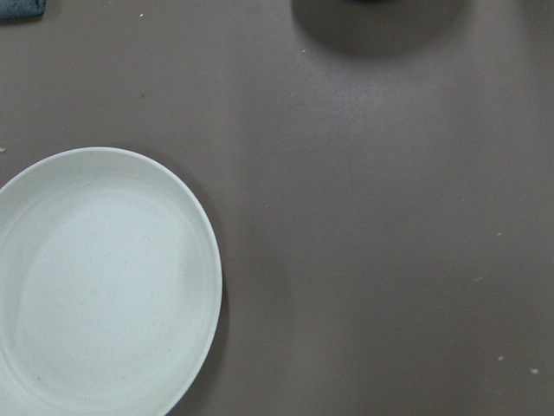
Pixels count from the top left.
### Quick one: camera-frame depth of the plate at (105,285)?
29.0 cm.

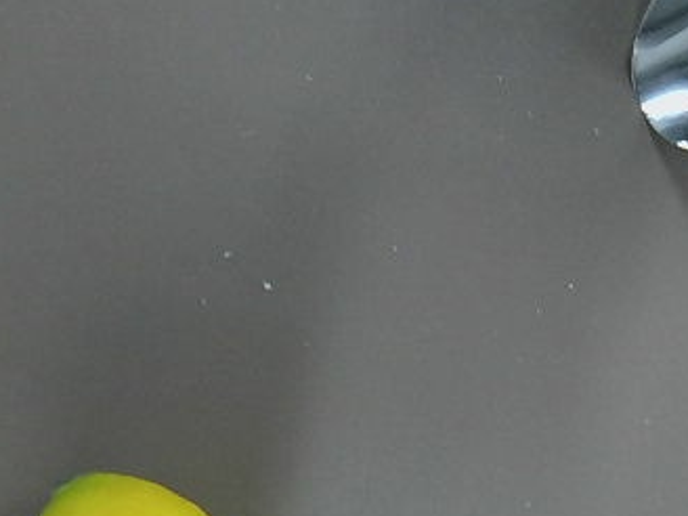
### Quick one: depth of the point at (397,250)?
38.4 cm.

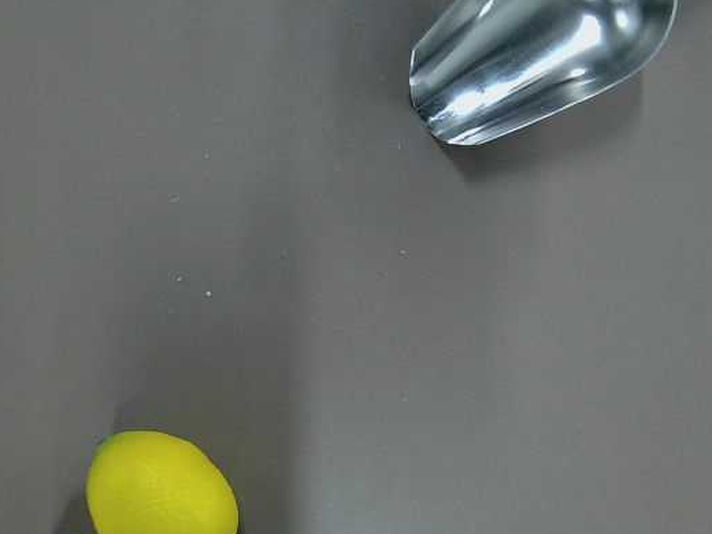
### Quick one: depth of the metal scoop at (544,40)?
36.5 cm.

